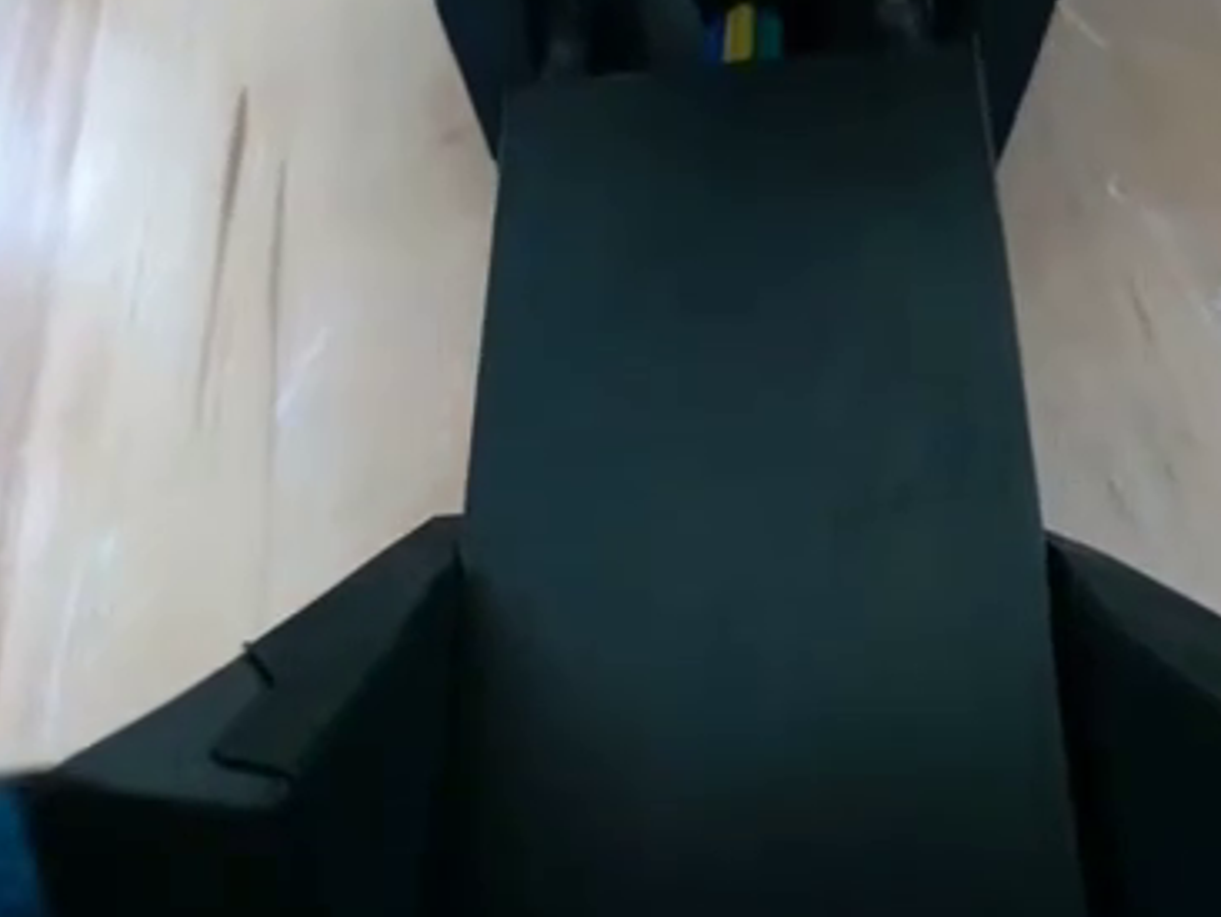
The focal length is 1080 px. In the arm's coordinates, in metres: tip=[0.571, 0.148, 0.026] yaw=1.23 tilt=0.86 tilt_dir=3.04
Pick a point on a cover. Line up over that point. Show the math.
Cover: at (478, 555)
Going straight down, the gripper lands at: (750, 564)
Offset right in the image: about -0.018 m
Offset up in the image: about -0.005 m
Image right, in the arm's axes = (cos(yaw), sin(yaw)) = (cos(1.23), sin(1.23)) = (0.334, 0.942)
Image up, in the arm's axes = (-sin(yaw), cos(yaw)) = (-0.942, 0.334)
Move = offset right * image right + offset up * image up = -0.018 * (0.334, 0.942) + (-0.005) * (-0.942, 0.334) = (-0.001, -0.019) m
Goal = tip + move = (0.571, 0.148) + (-0.001, -0.019) = (0.570, 0.129) m
Distance to move = sqrt((-0.001)^2 + (-0.019)^2) = 0.019 m
Already lined up (within 0.02 m)? 0.019 < 0.02, so yes
